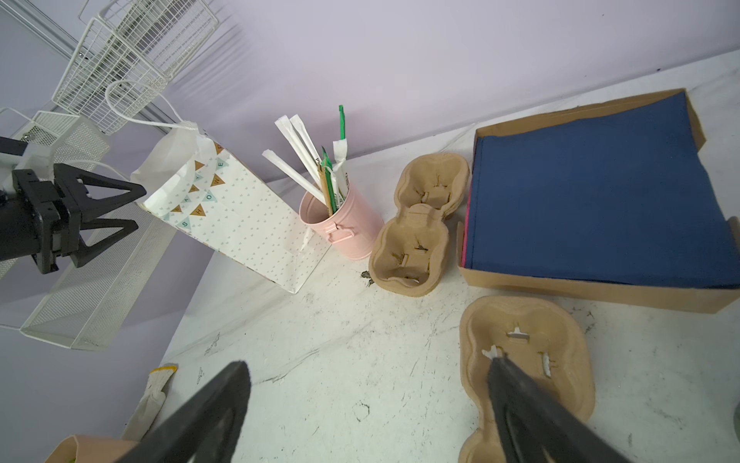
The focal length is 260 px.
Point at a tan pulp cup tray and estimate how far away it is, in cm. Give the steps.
Position in the image: (409, 249)
Edge pixels: (397, 292), (443, 153)
Span in the image = √((443 - 397)² + (292 - 153)²) = 146 px
Real span ≈ 21.0 cm
Distance = focal length · real span / span in the image = 260 · 21.0 / 146 = 37.4 cm
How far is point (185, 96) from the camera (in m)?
0.607
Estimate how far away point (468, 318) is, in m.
0.276
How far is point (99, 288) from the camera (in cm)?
53.8
